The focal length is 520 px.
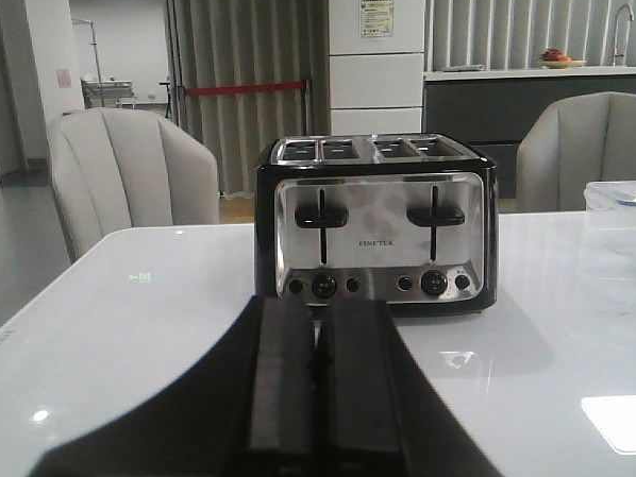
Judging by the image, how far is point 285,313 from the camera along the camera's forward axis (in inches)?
4.34

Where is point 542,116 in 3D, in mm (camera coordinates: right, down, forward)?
(729, -397, 1686)

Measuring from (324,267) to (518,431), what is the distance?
0.774 ft

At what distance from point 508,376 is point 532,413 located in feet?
0.165

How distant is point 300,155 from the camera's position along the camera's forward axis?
60.2 cm

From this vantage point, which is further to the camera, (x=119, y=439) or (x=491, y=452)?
(x=491, y=452)

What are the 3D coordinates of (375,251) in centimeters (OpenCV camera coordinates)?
(6.0, 1.3, 54.3)

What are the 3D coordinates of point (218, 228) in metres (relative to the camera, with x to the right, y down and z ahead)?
(-0.173, -0.017, 0.906)

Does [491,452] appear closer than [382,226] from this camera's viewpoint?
Yes

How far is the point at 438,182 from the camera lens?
51.7cm

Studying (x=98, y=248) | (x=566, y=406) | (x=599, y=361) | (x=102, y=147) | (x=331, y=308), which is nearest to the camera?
(x=331, y=308)

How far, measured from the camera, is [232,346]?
9.5 centimetres

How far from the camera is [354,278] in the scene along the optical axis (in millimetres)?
549

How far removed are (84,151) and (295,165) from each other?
1.089 m

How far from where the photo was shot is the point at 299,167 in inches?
20.64

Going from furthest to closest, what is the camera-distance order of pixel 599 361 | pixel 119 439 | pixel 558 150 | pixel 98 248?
1. pixel 558 150
2. pixel 98 248
3. pixel 599 361
4. pixel 119 439

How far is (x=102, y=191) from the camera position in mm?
1444

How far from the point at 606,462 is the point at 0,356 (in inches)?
21.23

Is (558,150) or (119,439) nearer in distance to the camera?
(119,439)

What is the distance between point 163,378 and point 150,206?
1.145 meters

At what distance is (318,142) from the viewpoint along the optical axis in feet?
2.219

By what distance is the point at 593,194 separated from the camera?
2.583ft

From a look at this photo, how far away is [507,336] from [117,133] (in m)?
1.303
